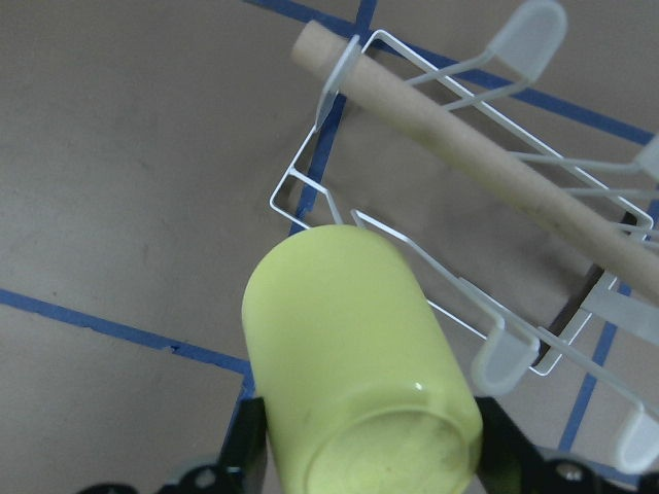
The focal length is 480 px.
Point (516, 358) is 14 cm above the tabletop.
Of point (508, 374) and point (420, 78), point (420, 78) is lower.
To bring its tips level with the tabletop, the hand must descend 17 cm.
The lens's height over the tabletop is 32 cm.
